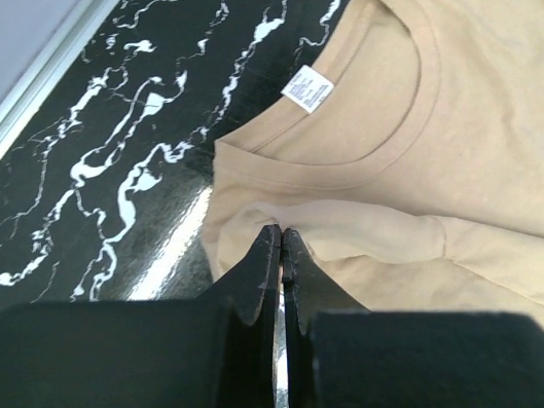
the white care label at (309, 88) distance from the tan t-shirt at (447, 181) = 135 millimetres
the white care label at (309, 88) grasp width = 30 millimetres
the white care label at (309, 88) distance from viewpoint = 322 millimetres
